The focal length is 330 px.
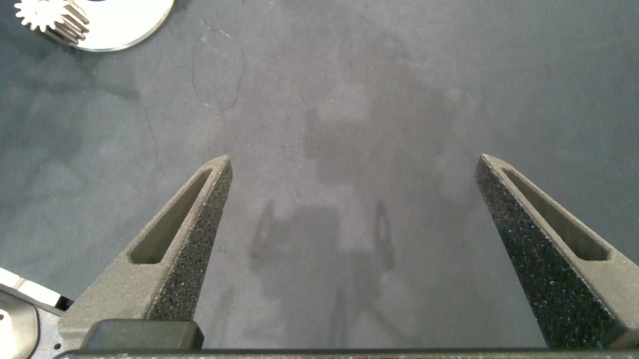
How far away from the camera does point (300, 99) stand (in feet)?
0.999

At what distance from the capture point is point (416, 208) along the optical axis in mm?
304

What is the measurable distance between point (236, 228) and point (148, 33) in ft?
0.648

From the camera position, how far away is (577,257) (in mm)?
78

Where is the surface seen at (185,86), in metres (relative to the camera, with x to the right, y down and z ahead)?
(-0.129, -0.087, 0.299)

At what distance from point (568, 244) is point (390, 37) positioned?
0.902ft

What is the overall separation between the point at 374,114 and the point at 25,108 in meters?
0.318

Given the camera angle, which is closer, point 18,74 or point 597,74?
point 18,74

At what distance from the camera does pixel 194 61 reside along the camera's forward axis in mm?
301

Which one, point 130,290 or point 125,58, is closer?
point 130,290

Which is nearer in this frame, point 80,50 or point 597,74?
point 80,50

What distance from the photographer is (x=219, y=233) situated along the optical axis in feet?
0.962

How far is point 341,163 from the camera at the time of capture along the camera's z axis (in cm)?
30.3

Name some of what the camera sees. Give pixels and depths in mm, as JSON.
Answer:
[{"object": "black mat", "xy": [339, 239], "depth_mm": 298}]

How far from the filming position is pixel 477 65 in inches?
12.45

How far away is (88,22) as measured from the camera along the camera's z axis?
28.9 centimetres

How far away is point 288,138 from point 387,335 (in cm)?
20.3

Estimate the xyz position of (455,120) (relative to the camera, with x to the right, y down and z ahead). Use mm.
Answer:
(127, -58, 311)
